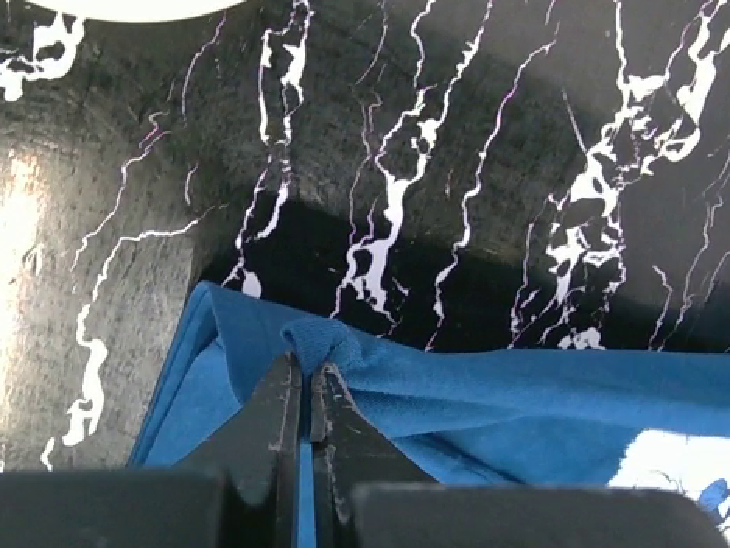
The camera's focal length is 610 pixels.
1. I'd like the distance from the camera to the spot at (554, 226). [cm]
30.6 cm
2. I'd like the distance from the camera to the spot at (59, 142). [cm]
23.0 cm
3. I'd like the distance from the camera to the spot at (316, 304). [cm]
28.0 cm
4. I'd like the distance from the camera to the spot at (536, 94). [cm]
28.5 cm
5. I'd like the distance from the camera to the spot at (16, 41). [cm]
21.6 cm
